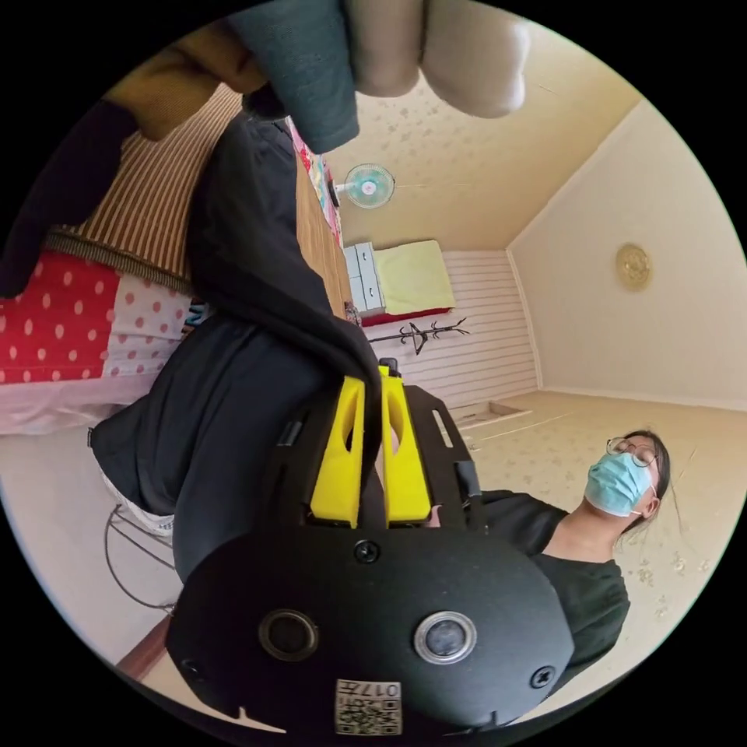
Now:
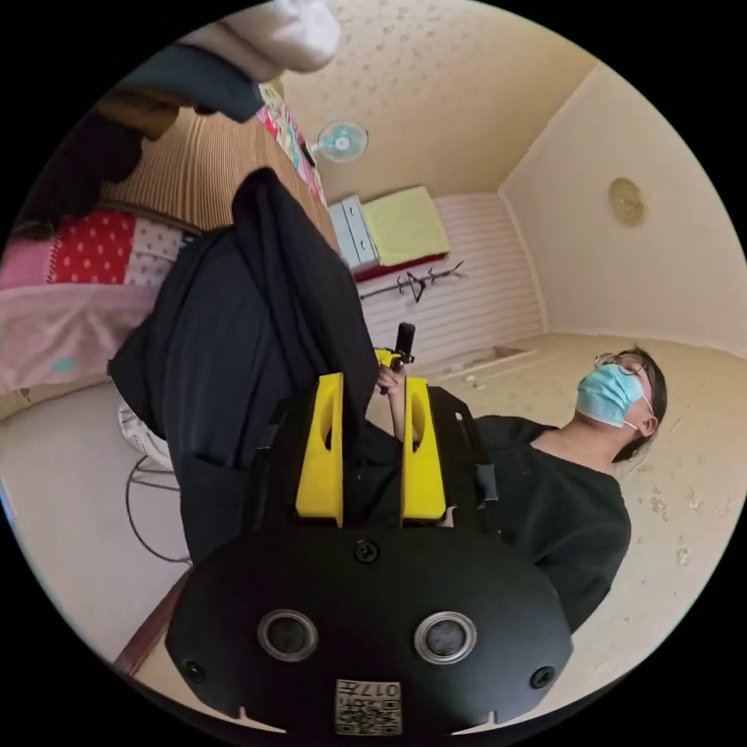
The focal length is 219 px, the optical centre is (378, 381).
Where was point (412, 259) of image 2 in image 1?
[417, 311]
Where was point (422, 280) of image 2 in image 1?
[425, 332]
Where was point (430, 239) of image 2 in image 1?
[436, 292]
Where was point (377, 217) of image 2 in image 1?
[387, 265]
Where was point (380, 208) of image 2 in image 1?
[391, 256]
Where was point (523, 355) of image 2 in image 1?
[518, 415]
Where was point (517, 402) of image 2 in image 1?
[515, 471]
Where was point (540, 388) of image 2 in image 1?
[537, 456]
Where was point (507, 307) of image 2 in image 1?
[504, 365]
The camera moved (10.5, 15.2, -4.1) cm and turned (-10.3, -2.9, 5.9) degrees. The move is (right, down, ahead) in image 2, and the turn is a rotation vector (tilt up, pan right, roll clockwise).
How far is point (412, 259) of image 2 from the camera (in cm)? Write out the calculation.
Same point in image 1: (417, 311)
Lens distortion: too large to triangulate
Depth by eye ≈ 317.1 cm
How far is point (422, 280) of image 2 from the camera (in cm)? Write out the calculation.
Same point in image 1: (425, 332)
Lens distortion: too large to triangulate
Depth by eye ≈ 343.3 cm
